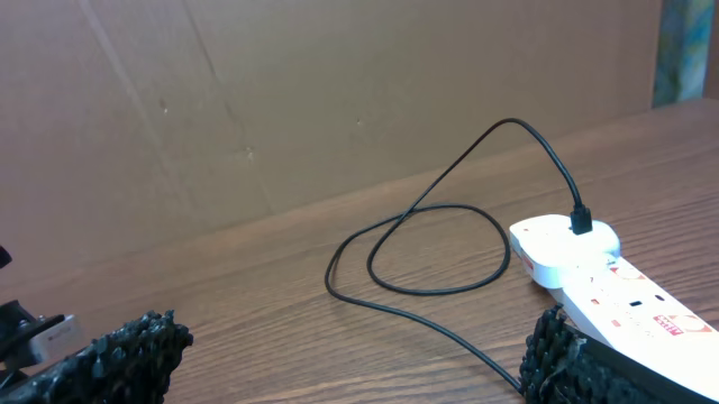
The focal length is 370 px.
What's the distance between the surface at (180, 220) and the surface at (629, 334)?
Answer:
65 cm.
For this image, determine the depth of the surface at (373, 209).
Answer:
56 cm.
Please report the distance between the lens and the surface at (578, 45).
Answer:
55 cm.
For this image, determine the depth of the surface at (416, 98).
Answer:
58 cm.
